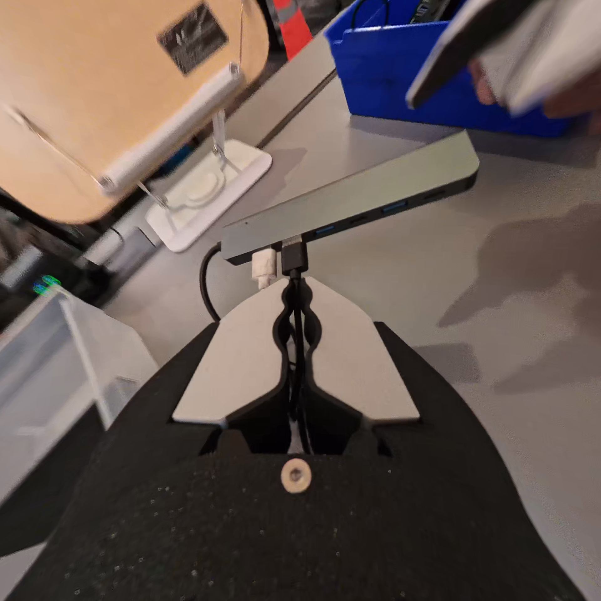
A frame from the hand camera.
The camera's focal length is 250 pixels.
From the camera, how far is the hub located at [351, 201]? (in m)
approximately 0.12 meters
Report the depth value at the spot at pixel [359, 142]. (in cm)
approximately 36 centimeters
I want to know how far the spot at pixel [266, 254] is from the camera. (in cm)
approximately 14 centimeters
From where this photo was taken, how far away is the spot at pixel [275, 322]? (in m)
approximately 0.09 meters
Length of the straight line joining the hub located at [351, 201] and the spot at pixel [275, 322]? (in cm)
approximately 7 centimeters
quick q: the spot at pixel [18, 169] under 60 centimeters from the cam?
yep
